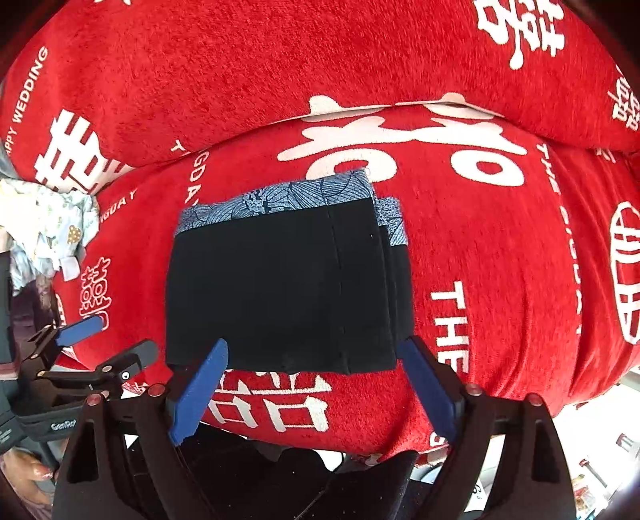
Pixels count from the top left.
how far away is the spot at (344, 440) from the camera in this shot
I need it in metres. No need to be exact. 0.33
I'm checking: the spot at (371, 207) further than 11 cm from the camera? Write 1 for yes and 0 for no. 1
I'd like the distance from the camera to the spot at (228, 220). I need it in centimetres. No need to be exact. 32
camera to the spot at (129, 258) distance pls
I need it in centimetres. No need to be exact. 48
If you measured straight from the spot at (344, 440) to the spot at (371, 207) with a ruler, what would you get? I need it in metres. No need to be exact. 0.35
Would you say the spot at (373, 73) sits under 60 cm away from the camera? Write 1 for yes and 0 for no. 1
